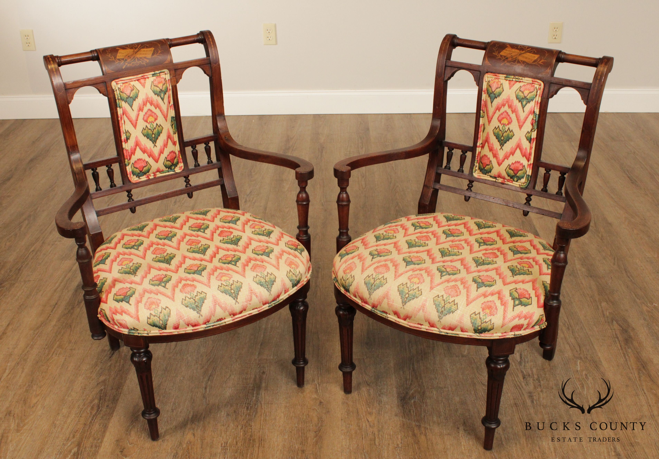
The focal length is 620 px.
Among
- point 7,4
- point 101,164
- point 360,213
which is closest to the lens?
point 101,164

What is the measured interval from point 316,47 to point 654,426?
2.80 metres

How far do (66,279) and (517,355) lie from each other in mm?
1545

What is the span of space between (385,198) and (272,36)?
1.47 m

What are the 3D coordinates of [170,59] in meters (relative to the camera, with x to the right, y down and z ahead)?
(-0.44, -0.47, 1.72)

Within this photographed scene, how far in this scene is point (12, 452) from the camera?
1.50 m

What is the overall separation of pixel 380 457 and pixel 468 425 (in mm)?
252

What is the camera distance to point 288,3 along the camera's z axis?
3.58 m

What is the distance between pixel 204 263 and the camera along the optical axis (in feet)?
4.82

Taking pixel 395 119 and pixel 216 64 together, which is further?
pixel 395 119

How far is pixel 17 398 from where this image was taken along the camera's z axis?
166 centimetres

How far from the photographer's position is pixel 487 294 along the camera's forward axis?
1.34 metres

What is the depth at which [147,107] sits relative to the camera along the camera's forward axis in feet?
5.51

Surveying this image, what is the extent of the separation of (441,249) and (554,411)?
1.76 feet

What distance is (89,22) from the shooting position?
360 cm

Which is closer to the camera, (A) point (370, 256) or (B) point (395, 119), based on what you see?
(A) point (370, 256)

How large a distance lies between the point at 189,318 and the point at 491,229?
79 cm

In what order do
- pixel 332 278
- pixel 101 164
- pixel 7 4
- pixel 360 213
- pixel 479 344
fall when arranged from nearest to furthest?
pixel 479 344
pixel 101 164
pixel 332 278
pixel 360 213
pixel 7 4

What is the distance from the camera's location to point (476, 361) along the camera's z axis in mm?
1782

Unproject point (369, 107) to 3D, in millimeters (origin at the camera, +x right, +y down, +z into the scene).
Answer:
(249, -749, 3791)

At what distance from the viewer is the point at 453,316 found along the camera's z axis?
1332 mm

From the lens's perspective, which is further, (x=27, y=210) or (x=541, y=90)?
(x=27, y=210)

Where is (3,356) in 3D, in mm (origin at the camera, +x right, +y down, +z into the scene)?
(-961, 375, 1816)
